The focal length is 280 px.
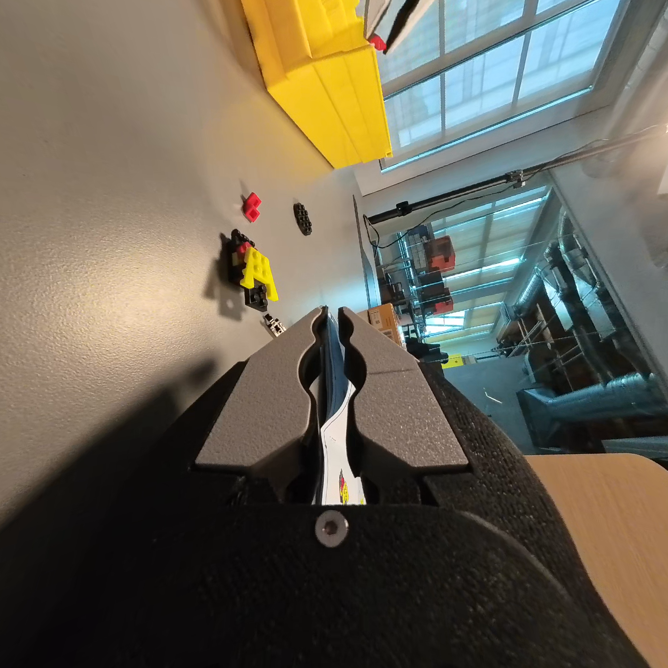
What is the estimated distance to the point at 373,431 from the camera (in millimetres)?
72

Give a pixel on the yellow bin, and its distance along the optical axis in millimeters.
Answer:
(325,83), 273 millimeters

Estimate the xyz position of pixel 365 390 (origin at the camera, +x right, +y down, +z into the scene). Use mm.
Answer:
(10, 17, 84)

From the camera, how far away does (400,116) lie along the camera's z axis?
2.773 m

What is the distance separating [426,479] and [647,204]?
151.07 inches

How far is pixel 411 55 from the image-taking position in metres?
2.352

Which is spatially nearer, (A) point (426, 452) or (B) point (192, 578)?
(B) point (192, 578)

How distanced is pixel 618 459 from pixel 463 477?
20.95 inches

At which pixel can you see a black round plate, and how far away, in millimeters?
(303, 219), 278 millimeters

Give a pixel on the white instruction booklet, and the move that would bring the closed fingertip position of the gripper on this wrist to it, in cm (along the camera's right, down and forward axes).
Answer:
(338, 426), offset (0.4, 9.8, 10.1)

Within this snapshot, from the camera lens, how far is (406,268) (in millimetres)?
4777

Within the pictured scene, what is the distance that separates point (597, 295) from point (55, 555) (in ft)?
13.766

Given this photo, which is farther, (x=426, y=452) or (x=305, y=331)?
(x=305, y=331)

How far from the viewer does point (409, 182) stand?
10.829 feet

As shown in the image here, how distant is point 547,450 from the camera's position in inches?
193.56

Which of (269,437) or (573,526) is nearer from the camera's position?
(269,437)

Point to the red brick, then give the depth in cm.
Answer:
(378, 42), 23.8 cm

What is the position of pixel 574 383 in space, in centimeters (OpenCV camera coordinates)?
(388.3, 79.5, 452.3)

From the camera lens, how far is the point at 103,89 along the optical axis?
0.106 metres

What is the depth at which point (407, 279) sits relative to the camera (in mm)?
4982

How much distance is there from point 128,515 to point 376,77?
0.382 meters
